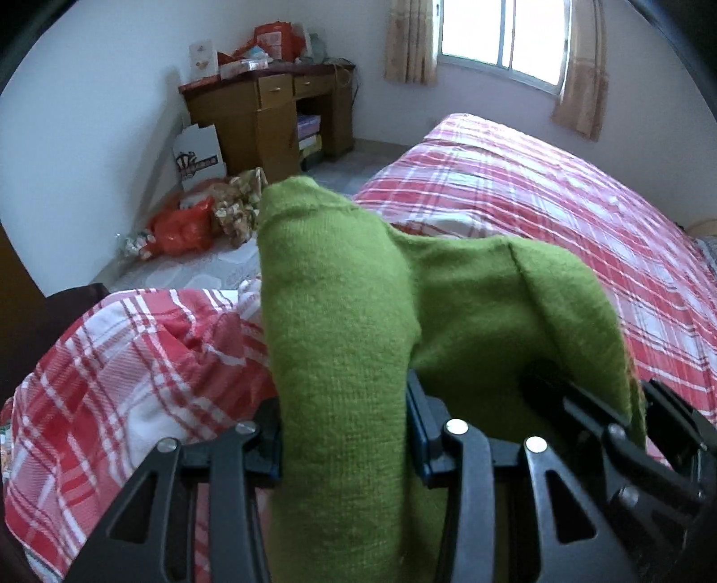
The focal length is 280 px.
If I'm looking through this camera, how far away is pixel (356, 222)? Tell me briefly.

12.9 cm, roughly.

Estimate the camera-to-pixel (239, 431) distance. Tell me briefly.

The camera is 6.8 cm from pixel (239, 431).

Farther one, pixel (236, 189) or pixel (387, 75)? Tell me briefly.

Pixel (387, 75) is further.

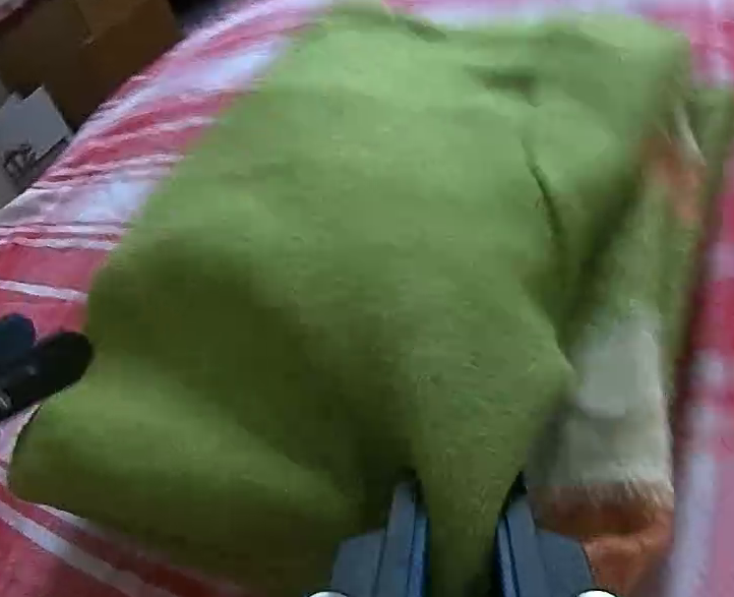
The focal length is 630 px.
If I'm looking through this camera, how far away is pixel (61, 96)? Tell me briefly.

167.7 cm, roughly.

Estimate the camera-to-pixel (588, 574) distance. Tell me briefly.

The camera is 8.2 cm from pixel (588, 574).

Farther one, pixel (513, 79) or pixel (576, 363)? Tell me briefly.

Pixel (513, 79) is further.

